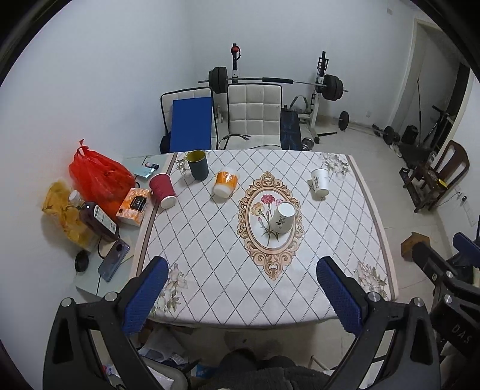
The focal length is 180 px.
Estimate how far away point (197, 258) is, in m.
0.527
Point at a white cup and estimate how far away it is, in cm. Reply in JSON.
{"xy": [284, 215], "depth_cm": 50.4}
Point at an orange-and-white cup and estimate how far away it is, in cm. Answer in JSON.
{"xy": [227, 178], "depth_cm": 61.9}
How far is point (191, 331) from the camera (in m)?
0.924
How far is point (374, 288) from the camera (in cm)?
42.8
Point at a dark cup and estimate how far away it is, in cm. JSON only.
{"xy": [197, 157], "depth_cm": 66.7}
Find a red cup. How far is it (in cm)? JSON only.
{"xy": [160, 183], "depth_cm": 61.2}
